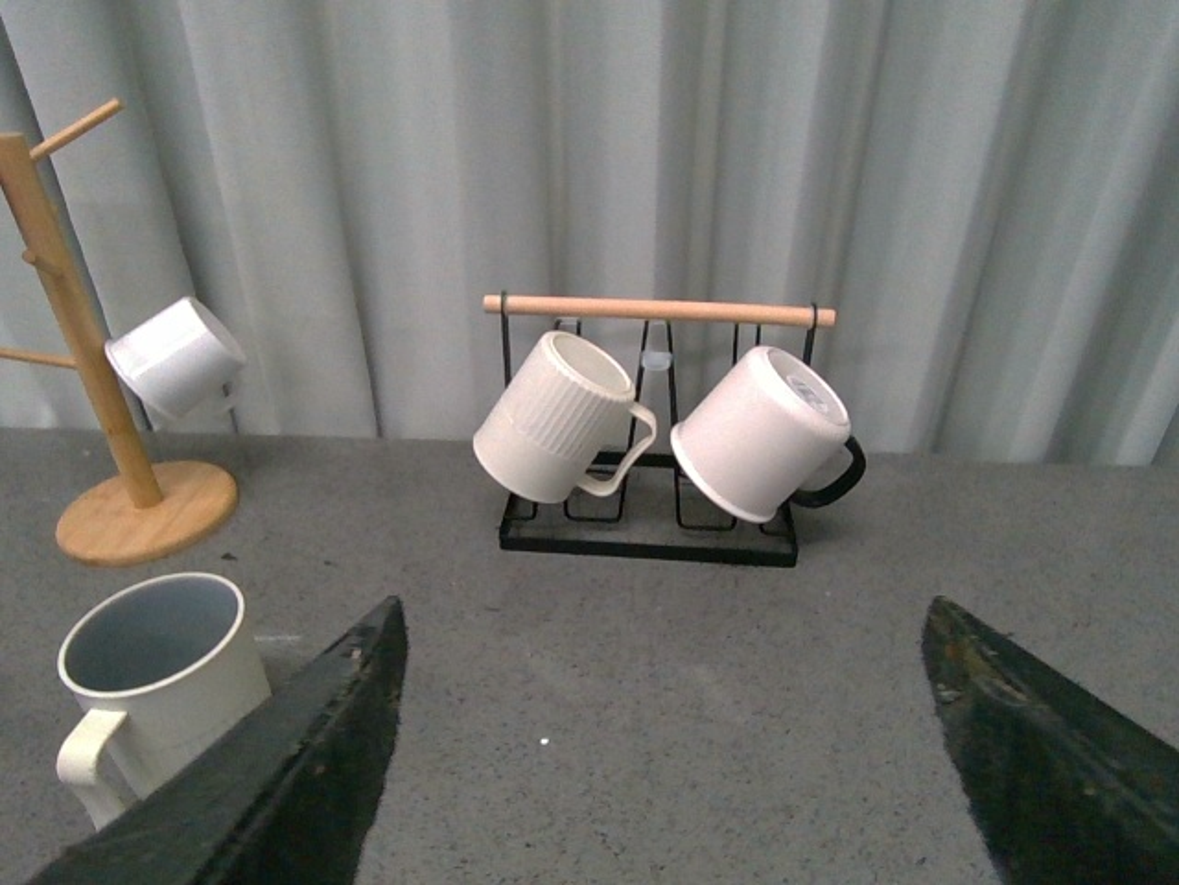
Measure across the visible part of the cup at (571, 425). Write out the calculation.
True size ≈ 11.7 cm
Endpoints: (523, 497), (615, 361)
Size in the image = sqrt((615 - 523)^2 + (497 - 361)^2) = 164 px
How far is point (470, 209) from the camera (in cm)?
58.6
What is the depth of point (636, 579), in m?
0.532
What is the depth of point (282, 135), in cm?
55.5
